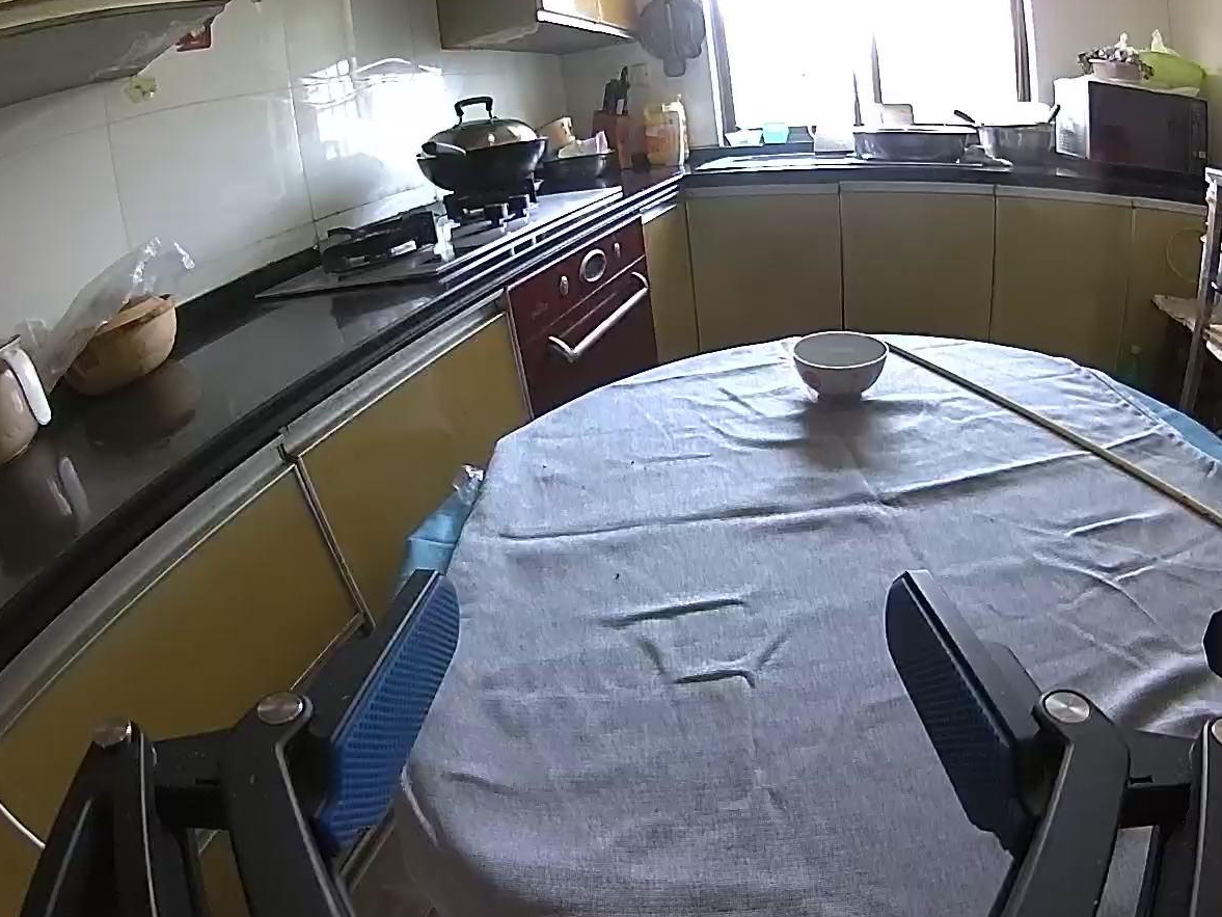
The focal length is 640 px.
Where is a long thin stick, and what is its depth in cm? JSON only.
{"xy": [1062, 429], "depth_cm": 60.1}
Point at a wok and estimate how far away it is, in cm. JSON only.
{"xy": [483, 153], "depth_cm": 119.2}
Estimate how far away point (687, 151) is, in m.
2.14
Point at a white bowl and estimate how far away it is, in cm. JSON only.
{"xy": [838, 366], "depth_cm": 68.9}
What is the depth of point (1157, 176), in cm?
136.2
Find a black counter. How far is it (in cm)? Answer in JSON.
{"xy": [151, 423], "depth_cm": 48.2}
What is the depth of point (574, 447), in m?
0.70
